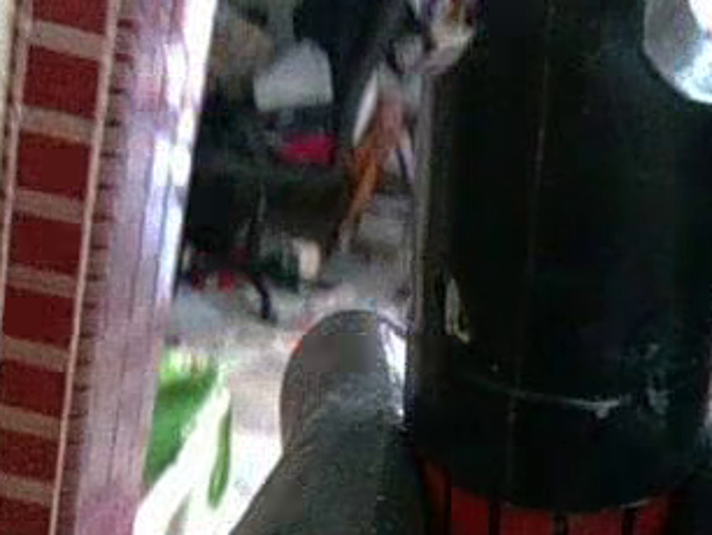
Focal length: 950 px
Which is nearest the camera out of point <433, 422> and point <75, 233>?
point <433, 422>
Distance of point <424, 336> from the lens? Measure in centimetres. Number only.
6.8
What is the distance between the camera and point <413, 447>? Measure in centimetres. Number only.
7.0
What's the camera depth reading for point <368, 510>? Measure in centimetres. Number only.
6.1
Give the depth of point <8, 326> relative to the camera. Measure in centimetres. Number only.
56.9
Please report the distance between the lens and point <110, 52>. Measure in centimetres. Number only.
50.7
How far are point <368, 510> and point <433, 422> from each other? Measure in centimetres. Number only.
1.0
